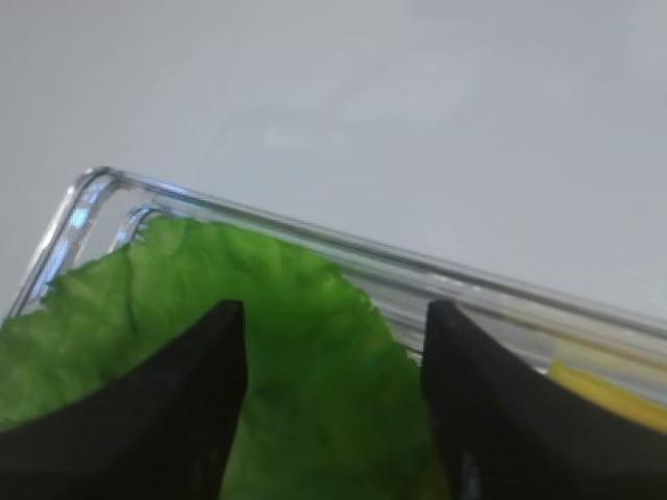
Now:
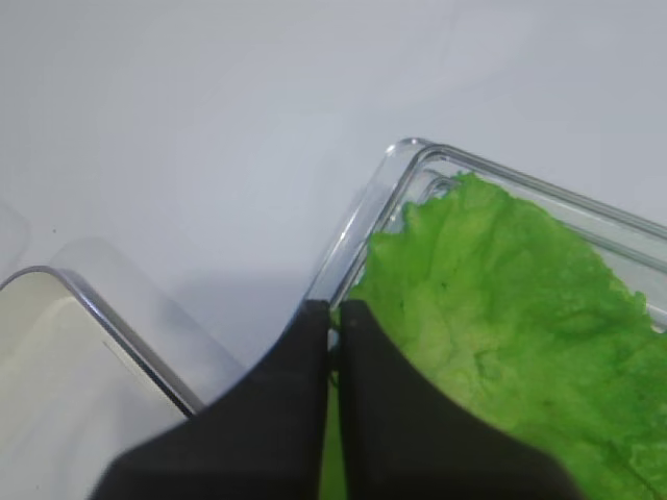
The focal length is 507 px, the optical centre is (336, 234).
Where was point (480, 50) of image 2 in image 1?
[256, 71]
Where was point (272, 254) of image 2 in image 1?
hidden
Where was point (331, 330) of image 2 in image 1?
on the gripper
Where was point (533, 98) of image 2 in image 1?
[306, 111]
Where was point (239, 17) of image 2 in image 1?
[31, 75]
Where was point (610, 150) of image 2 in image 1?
[380, 153]
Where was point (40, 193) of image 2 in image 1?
out of view
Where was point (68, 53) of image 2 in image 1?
out of view
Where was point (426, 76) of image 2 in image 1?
[207, 105]
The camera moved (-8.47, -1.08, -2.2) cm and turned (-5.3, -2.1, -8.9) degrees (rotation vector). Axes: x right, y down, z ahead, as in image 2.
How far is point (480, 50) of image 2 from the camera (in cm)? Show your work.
In image 1: (256, 71)
Lens distortion: small
With the camera's turn undone = (256, 71) rotated by (5.3, 2.1, 8.9) degrees = (303, 9)
Shift in x = 303 - 480 = -177 px
Pixels from centre = 303 - 336 = -33 px
Depth = (focal length * move right - pixels from centre * move ahead) / shift = (507 * (-8.47) - (-33) * (-2.2)) / (-177) = (-4294.29 - 72.6) / (-177) = -4366.89 / (-177) = 24.7 cm
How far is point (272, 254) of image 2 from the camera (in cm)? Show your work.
In image 1: hidden, so can't triangulate
Estimated depth ~ 24.9 cm
